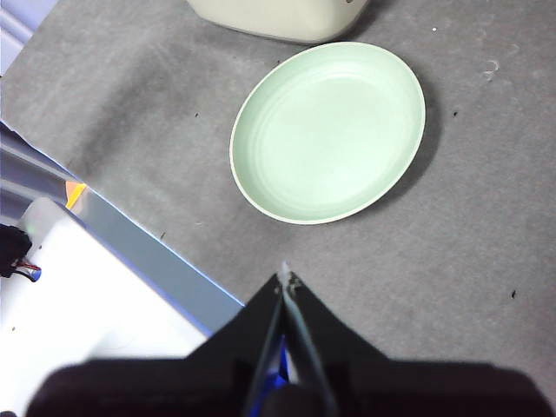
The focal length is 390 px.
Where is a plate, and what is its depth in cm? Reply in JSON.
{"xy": [330, 130], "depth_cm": 39.9}
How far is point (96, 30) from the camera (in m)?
0.65
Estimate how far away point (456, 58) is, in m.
0.37
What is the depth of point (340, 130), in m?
0.39
